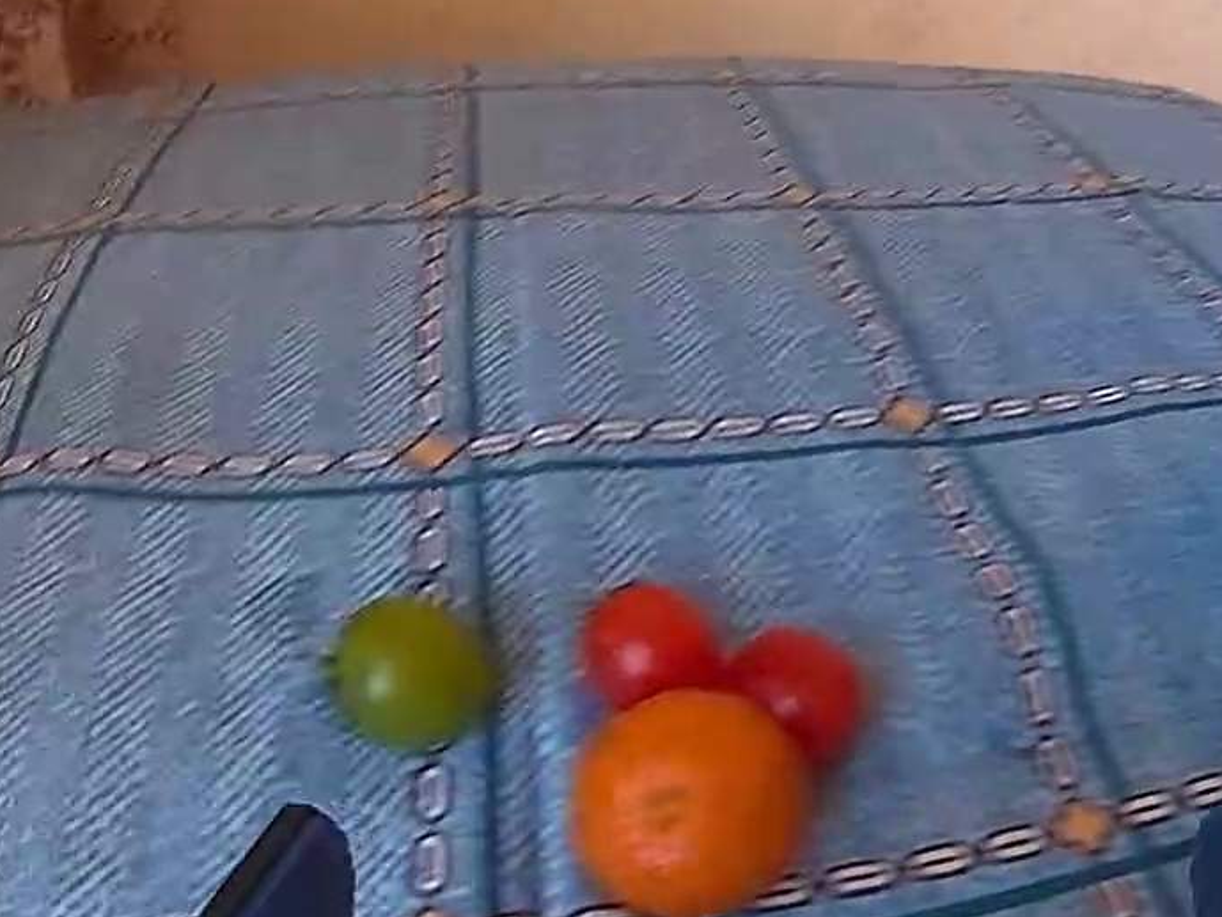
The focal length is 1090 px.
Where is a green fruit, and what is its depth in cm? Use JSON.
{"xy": [414, 673], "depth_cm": 18.8}
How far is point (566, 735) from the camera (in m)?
0.205
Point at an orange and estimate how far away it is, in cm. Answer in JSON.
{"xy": [690, 800], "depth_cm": 16.6}
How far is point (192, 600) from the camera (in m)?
0.214
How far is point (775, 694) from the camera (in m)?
0.195
